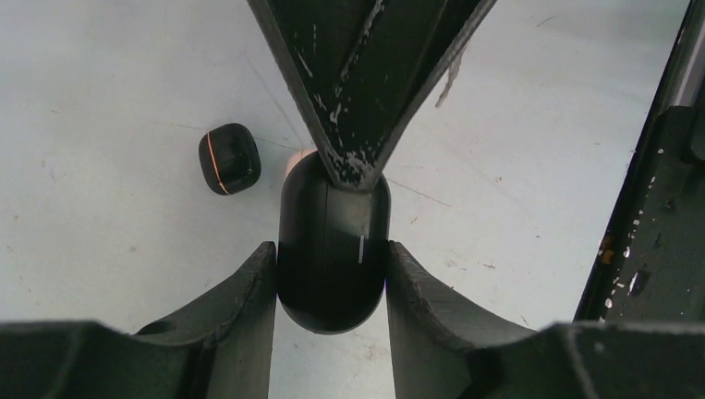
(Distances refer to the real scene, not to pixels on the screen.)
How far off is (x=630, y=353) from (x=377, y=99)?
8.7 cm

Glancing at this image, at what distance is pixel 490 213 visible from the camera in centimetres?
26.9

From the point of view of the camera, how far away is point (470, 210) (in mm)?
272

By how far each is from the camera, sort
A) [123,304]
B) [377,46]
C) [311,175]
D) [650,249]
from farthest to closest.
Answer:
[123,304] → [650,249] → [311,175] → [377,46]

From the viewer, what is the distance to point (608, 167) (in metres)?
0.258

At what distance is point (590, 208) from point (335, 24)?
0.230 m

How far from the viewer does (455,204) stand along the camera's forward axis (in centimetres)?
27.5

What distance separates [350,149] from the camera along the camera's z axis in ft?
0.377

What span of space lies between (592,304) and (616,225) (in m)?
0.052

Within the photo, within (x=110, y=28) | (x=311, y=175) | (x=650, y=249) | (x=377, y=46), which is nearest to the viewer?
(x=377, y=46)

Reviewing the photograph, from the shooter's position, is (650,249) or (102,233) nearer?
(650,249)

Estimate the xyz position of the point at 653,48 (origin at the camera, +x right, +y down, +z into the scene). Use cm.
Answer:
(19.8, -9.9, 26.4)

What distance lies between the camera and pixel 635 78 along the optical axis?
26.3 cm

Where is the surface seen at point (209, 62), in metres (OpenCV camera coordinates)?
(-0.123, -0.118, 0.338)

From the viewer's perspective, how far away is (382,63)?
4.07 inches

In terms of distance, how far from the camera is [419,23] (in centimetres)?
9.9

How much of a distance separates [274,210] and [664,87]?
276 millimetres

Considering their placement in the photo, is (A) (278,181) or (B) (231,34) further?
(B) (231,34)

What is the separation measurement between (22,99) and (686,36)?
0.553 metres

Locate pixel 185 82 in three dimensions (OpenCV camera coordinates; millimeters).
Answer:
(-145, -101, 340)

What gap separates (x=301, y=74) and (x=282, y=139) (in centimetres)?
21.8

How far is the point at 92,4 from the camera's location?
38.0 cm
